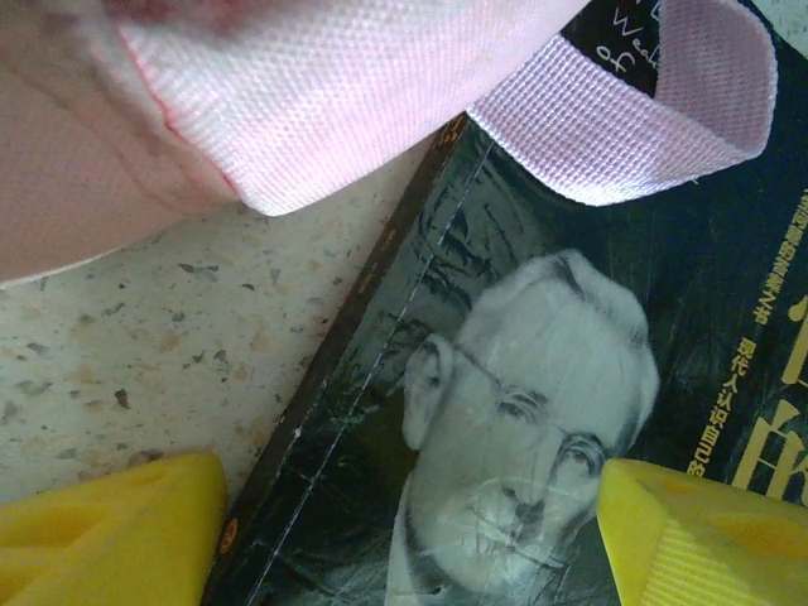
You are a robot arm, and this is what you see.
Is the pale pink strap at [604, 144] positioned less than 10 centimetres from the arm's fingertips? yes
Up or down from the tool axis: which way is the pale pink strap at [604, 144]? up
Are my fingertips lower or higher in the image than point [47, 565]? higher
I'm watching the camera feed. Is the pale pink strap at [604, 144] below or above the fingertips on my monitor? above
